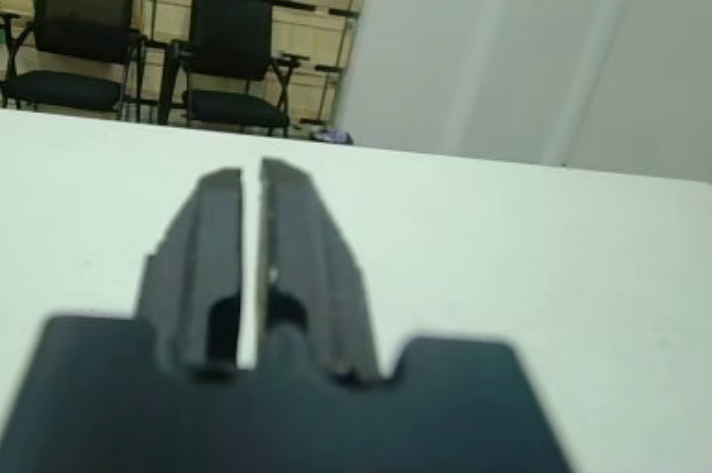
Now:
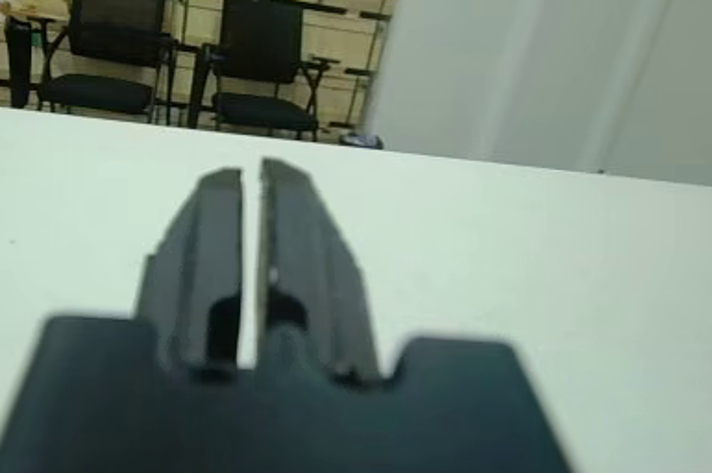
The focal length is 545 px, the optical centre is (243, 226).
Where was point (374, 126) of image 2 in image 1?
[344, 122]
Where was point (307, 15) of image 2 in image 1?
[277, 12]
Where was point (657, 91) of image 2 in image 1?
[617, 86]
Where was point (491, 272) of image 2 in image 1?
[452, 267]
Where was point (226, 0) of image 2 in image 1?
out of view
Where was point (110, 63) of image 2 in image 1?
[77, 60]
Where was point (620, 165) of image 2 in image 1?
[582, 159]
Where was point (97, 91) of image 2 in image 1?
[64, 88]
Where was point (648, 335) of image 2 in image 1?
[605, 326]
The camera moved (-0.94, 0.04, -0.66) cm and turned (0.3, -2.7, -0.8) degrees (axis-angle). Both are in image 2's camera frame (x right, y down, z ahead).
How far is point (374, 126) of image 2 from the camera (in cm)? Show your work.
Same point in image 1: (344, 122)
Lens distortion: small
Corrected for the turn = (344, 122) rotated by (-0.3, 2.7, 0.8) degrees = (372, 126)
Disparity in x = 372 - 374 = -2 px, too small to triangulate
Depth ≈ 260.5 cm
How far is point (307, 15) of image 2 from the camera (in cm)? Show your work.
Same point in image 1: (277, 12)
Lens distortion: small
Corrected for the turn = (277, 12) rotated by (-0.3, 2.7, 0.8) degrees = (306, 15)
Disparity in x = 306 - 307 = -1 px, too small to triangulate
Depth ≈ 249.8 cm
